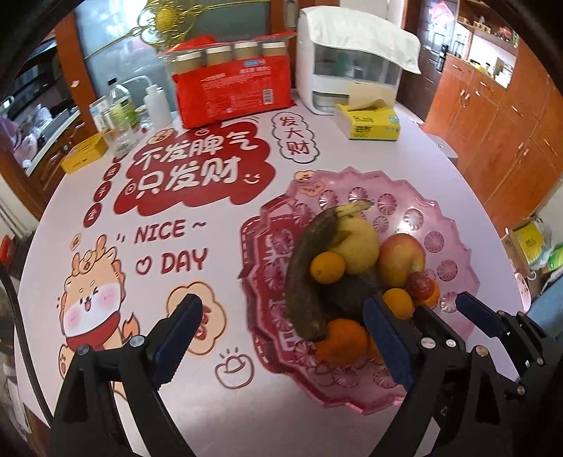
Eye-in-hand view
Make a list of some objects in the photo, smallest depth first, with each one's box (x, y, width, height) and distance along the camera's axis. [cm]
1. orange fruit: [315, 318, 53, 49], 15.8 cm
2. orange fruit: [382, 288, 32, 32], 17.0 cm
3. orange fruit: [367, 337, 16, 25], 17.2 cm
4. brown banana: [285, 200, 88, 141], 17.6 cm
5. orange fruit: [310, 251, 36, 33], 18.8 cm
6. red yellow apple: [377, 233, 48, 55], 20.5 cm
7. yellow pear: [330, 214, 49, 61], 20.9 cm
8. pink plastic fruit bowl: [239, 168, 241, 246], 22.2 cm
9. yellow box: [333, 104, 67, 37], 38.6 cm
10. red plastic package: [170, 32, 123, 97], 39.5 cm
11. clear glass cup: [104, 120, 34, 38], 40.1 cm

